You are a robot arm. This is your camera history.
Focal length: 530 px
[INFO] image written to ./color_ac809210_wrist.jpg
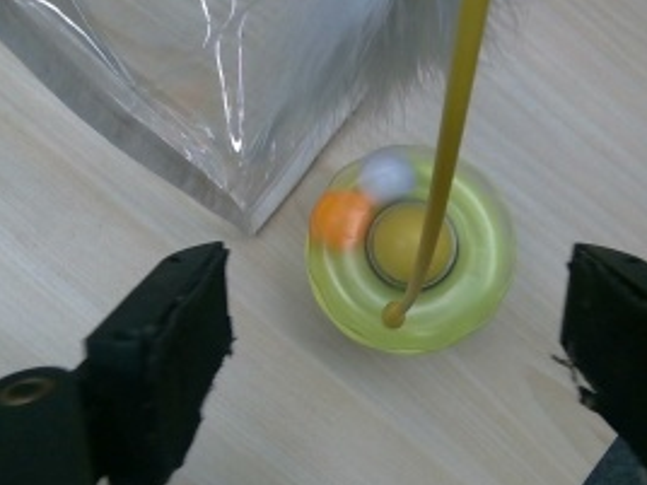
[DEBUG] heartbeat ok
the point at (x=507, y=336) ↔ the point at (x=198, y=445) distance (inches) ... 6.4
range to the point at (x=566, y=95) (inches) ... 10.7
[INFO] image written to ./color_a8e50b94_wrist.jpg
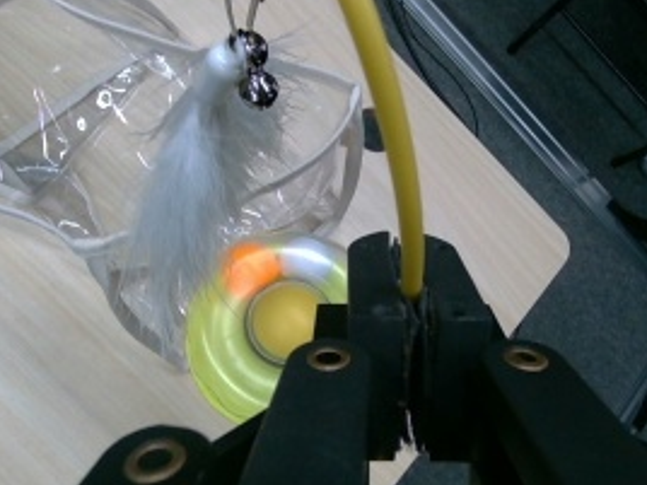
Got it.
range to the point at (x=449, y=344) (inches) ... 3.0
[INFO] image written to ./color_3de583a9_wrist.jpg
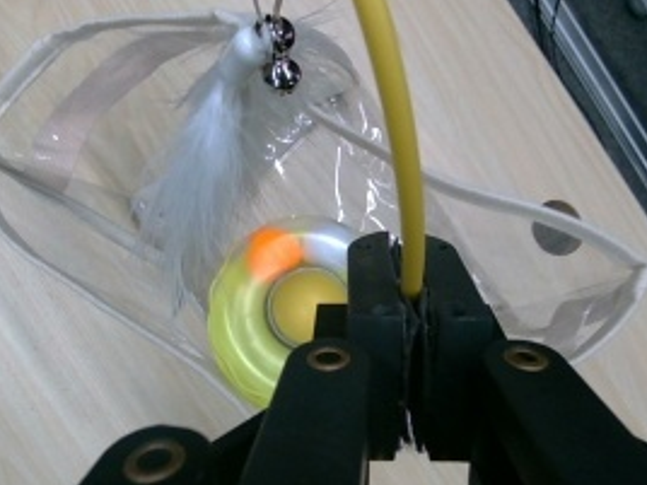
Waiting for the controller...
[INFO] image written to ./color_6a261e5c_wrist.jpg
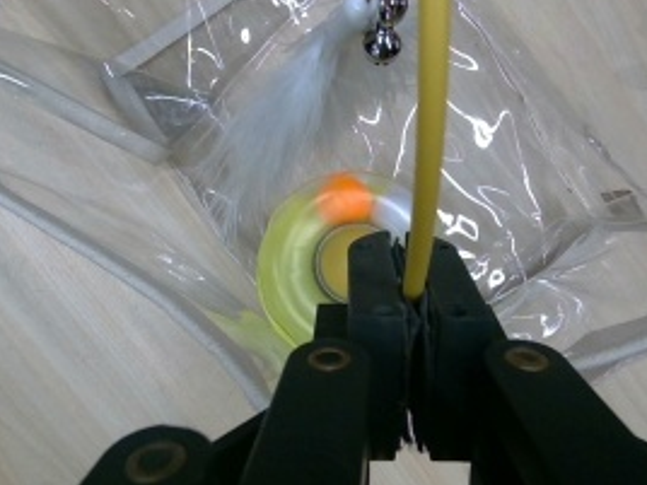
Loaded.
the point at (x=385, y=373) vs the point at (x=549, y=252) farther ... point at (x=549, y=252)
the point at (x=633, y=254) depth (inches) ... 12.6
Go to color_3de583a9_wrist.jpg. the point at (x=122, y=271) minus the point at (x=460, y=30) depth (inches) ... -2.7
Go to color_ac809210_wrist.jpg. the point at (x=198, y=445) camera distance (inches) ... 10.1
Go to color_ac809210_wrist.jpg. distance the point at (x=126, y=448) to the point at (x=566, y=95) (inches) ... 10.8
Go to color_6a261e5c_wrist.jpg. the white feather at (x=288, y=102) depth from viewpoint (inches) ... 12.0
